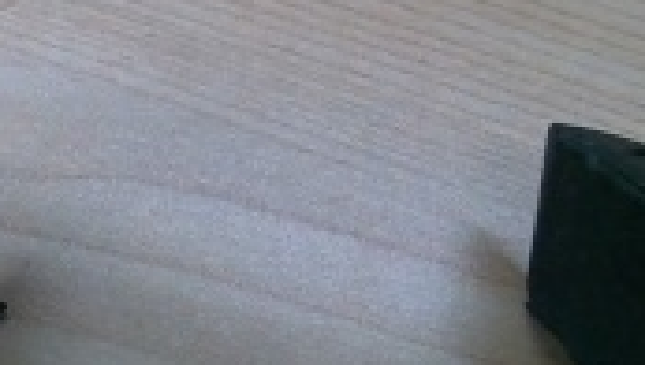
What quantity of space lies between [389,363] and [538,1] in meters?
0.064

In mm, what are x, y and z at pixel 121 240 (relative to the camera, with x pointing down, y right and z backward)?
(8, -27, -106)

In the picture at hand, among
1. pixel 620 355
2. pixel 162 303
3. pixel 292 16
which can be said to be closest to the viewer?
pixel 620 355

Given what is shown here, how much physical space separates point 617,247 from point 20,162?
7.4 cm

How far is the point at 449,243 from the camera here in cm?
11.3

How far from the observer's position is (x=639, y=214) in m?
0.079

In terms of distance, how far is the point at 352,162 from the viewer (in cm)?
11.6

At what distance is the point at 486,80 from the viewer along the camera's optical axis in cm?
12.5

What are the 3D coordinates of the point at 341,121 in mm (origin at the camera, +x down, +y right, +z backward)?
(-9, 2, -119)

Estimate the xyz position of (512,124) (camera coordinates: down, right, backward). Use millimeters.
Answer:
(-9, 27, -122)

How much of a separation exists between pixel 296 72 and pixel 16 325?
0.176 feet

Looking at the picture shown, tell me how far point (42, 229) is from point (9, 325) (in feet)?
0.044

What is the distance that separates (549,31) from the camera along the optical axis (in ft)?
0.428

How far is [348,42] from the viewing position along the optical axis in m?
0.125

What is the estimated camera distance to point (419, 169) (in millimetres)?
117

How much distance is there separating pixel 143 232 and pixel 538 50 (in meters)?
0.066

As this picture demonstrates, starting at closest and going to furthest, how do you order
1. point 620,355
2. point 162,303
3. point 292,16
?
point 620,355 < point 162,303 < point 292,16

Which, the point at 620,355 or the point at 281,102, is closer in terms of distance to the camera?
the point at 620,355

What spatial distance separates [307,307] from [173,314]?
1.7cm

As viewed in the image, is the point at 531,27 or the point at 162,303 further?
the point at 531,27

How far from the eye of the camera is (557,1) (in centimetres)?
13.4

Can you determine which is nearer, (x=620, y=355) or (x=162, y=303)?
(x=620, y=355)

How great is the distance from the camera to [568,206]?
3.47 inches
